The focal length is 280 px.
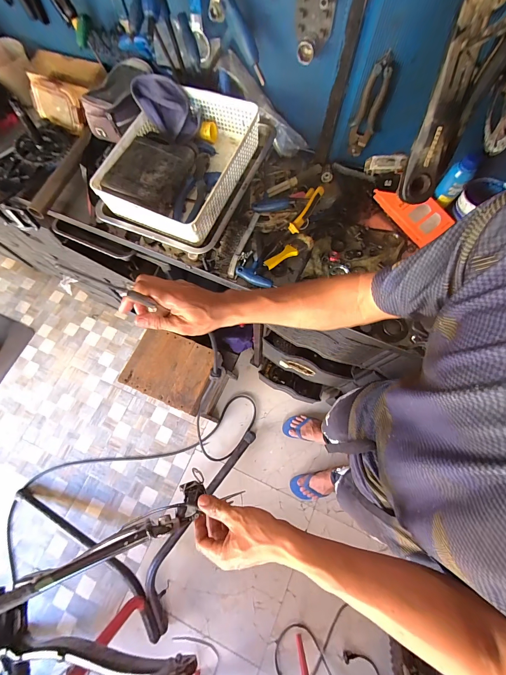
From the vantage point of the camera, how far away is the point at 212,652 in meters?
1.101

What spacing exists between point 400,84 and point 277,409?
1.192m

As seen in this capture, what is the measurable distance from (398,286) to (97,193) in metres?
0.585

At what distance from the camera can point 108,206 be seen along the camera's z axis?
0.598 m

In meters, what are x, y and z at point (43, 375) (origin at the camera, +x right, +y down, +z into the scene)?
(-1.073, 0.194, 1.450)

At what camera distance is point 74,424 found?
1356 millimetres

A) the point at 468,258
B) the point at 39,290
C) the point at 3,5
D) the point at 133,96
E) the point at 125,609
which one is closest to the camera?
the point at 468,258

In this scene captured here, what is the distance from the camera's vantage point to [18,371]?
144.8cm

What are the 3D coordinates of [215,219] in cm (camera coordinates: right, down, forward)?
(-8.2, -25.6, 61.6)

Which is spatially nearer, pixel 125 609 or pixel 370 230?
pixel 370 230

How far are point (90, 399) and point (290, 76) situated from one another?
1.473m

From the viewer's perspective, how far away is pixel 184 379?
1.053 meters

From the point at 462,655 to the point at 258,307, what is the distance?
0.428 m

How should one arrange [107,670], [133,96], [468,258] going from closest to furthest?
[468,258]
[107,670]
[133,96]

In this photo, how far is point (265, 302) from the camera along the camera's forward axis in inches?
16.96

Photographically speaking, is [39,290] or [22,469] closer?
[22,469]

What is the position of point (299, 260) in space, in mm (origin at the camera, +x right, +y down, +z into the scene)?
(110, -181, 664)

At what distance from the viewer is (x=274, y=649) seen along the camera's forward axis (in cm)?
108.4

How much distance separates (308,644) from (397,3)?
72.02 inches

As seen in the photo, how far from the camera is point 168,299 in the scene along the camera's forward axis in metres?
0.378

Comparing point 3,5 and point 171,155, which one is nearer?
point 171,155

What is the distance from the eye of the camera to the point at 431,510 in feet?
1.036

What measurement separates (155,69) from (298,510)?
156.2 centimetres
